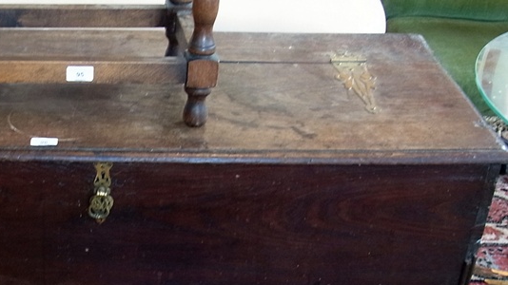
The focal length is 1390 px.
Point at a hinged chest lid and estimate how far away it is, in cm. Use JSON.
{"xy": [95, 120], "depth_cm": 243.1}
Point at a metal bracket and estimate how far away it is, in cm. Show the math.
Location: (356, 77)
Edges: (340, 53), (379, 110)
Size in pixels = sqrt((379 - 340)**2 + (110 - 53)**2) = 69 px
True size ~ 12.8 cm
Depth = focal length * true size / size in pixels = 1390 * 12.8 / 69 = 257.9 cm
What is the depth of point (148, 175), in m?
2.356
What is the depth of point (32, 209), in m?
2.394
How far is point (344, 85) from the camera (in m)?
2.553
